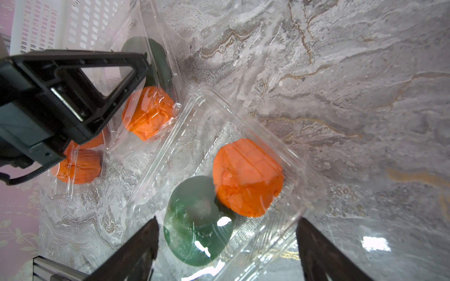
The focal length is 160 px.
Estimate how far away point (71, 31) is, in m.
0.217
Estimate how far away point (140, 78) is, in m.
0.152
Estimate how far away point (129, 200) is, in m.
0.291
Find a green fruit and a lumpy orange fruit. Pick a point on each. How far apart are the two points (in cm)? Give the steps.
Green fruit: at (199, 221), depth: about 13.1 cm
Lumpy orange fruit: at (247, 175), depth: about 12.3 cm
Difference in the image plane: about 5.4 cm
Depth difference = 13.1 - 12.3 = 0.8 cm
Distance = sqrt(difference in the image plane^2 + depth difference^2) = sqrt(5.4^2 + 0.8^2) = 5.5 cm
